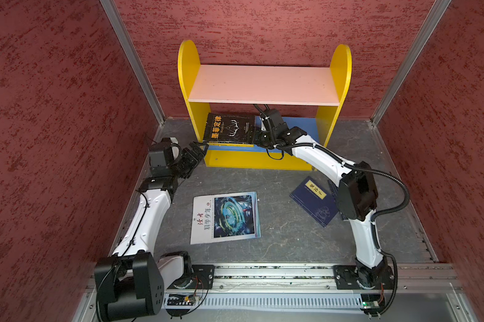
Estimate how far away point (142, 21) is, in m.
0.888
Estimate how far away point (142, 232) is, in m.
0.459
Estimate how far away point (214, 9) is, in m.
0.842
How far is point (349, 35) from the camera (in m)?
0.923
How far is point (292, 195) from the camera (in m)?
0.945
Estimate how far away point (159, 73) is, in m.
1.067
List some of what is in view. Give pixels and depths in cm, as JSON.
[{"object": "navy book with dragon", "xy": [323, 214], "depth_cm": 89.9}]
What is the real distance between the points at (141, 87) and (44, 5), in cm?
50.7
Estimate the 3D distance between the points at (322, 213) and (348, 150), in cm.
38.0
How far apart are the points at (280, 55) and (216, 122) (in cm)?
40.8
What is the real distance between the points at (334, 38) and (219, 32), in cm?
47.5
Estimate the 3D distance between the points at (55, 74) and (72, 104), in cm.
9.2
